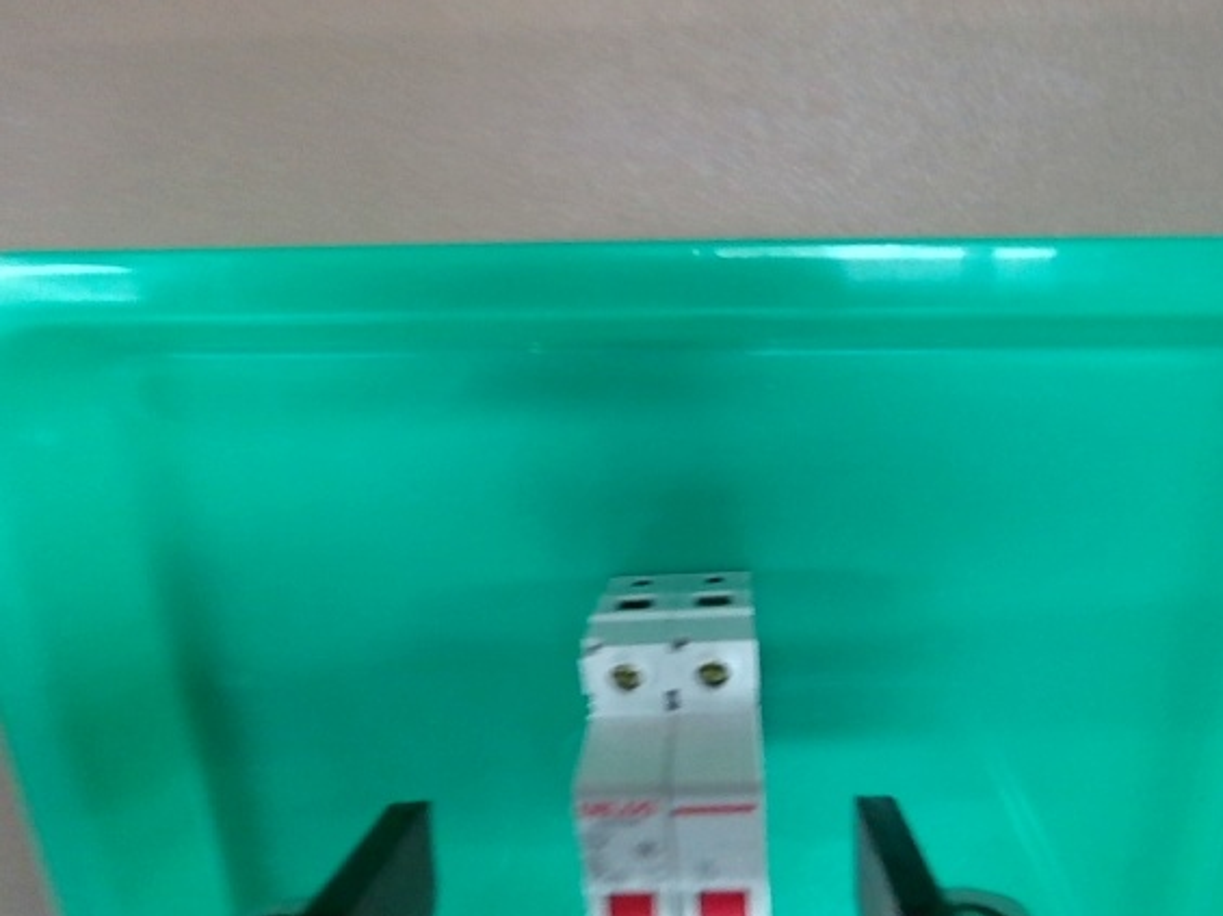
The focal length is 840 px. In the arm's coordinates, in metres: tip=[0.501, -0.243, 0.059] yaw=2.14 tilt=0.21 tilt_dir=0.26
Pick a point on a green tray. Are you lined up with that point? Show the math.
Green tray: pixel (1046, 494)
Spot straight below the gripper: (642, 823)
Error right in the picture ≈ 0.092 m
Error up in the picture ≈ 0.051 m
Picture right, in the arm's axes = (cos(yaw), sin(yaw)) = (cos(2.14), sin(2.14)) = (-0.539, 0.842)
Picture up, in the arm's axes = (-sin(yaw), cos(yaw)) = (-0.842, -0.539)
Move = error right · picture right + error up · picture up = 0.092 · (-0.539, 0.842) + 0.051 · (-0.842, -0.539) = (-0.093, 0.050) m
New position = tip + move = (0.501, -0.243) + (-0.093, 0.050) = (0.408, -0.193) m
Length of the move = √((-0.093)² + 0.050²) = 0.106 m
Lined up (within 0.02 m)? 0.106 ≥ 0.02, so no
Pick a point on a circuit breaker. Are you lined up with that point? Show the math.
Circuit breaker: pixel (672, 769)
Spot straight below the gripper: (642, 823)
Error right in the picture ≈ 0.006 m
Error up in the picture ≈ 0.013 m
Picture right, in the arm's axes = (cos(yaw), sin(yaw)) = (cos(2.14), sin(2.14)) = (-0.539, 0.842)
Picture up, in the arm's axes = (-sin(yaw), cos(yaw)) = (-0.842, -0.539)
Move = error right · picture right + error up · picture up = 0.006 · (-0.539, 0.842) + 0.013 · (-0.842, -0.539) = (-0.014, -0.002) m
New position = tip + move = (0.501, -0.243) + (-0.014, -0.002) = (0.487, -0.245) m
Length of the move = √((-0.014)² + (-0.002)²) = 0.014 m
Lined up (within 0.02 m)? 0.014 < 0.02, so yes
